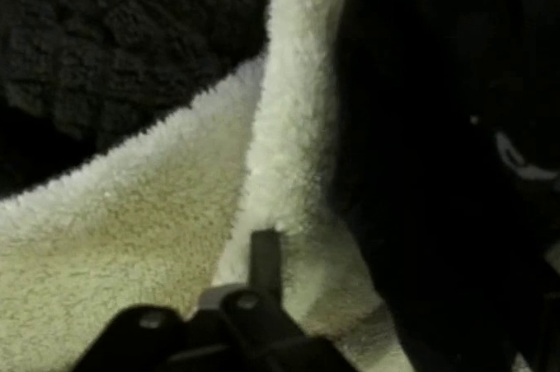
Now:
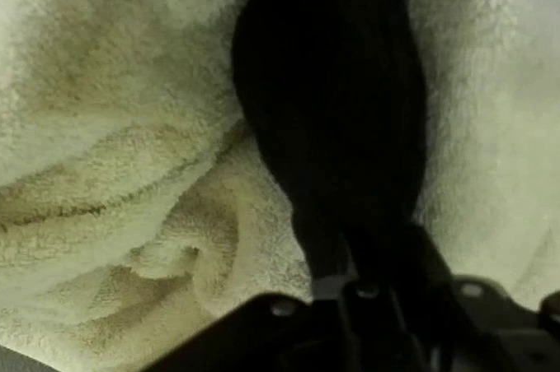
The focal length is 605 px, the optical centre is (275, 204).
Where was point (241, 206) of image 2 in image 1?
hidden
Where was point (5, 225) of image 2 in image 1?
out of view
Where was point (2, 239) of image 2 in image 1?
out of view
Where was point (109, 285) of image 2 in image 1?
out of view
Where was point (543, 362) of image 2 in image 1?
on the gripper
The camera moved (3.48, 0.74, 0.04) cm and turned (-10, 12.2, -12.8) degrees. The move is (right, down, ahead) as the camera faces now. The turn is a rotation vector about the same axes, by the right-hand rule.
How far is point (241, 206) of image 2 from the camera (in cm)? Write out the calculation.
Same point in image 1: hidden, so can't triangulate
Estimated depth ~ 25.6 cm
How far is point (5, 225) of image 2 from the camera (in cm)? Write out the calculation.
Same point in image 1: out of view, so can't triangulate
Estimated depth ~ 21.2 cm
